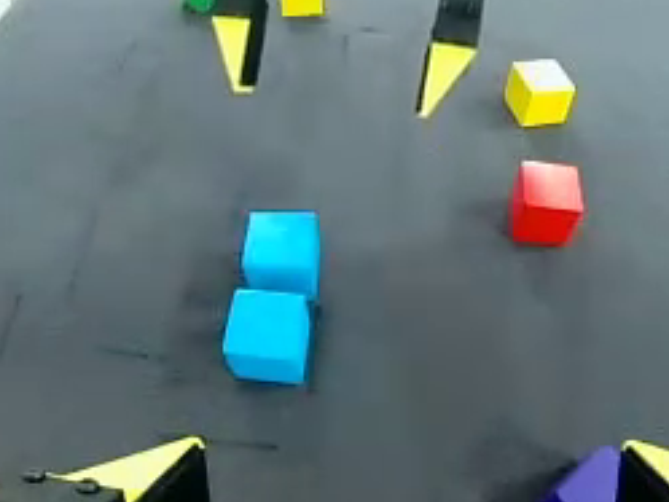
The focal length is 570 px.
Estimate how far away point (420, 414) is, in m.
0.234
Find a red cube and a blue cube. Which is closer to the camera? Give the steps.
Red cube: at (549, 205), depth ≈ 26.7 cm
Blue cube: at (280, 256), depth ≈ 24.0 cm
Comparison: 24.0 < 26.7
Answer: blue cube
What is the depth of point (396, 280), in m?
0.272
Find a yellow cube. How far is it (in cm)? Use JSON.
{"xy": [536, 95], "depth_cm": 32.0}
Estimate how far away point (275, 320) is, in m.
0.223
